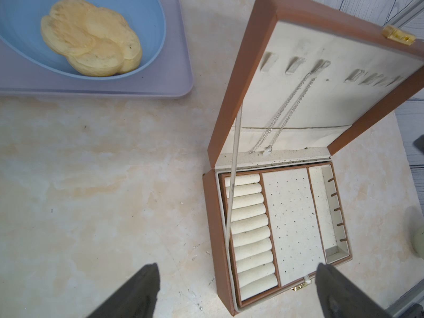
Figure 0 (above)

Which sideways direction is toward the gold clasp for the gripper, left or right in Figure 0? right
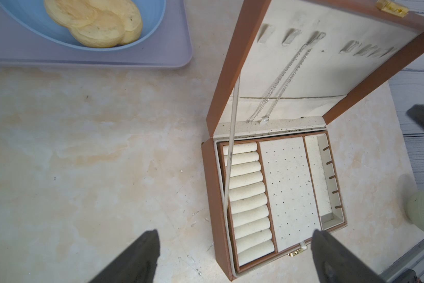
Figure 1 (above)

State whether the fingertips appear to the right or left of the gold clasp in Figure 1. left
